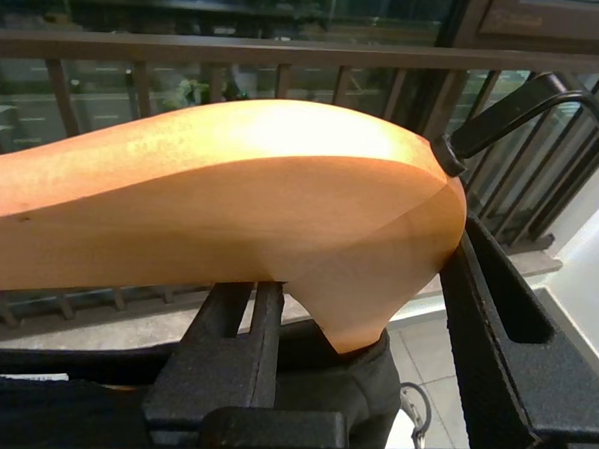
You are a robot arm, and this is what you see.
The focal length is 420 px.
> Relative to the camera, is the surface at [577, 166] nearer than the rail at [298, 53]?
no
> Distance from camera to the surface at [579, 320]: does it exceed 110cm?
yes
